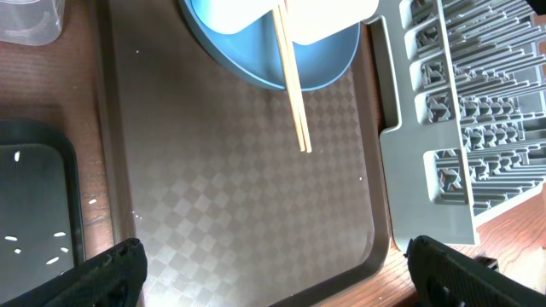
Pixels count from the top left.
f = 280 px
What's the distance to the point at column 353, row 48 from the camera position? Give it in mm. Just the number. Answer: 294
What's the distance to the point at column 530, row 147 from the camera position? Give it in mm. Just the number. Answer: 543
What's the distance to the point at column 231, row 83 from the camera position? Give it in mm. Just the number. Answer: 270
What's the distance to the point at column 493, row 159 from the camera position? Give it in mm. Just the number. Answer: 485
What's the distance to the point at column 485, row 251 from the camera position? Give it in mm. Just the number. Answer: 512
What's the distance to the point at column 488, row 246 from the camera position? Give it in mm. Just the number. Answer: 519
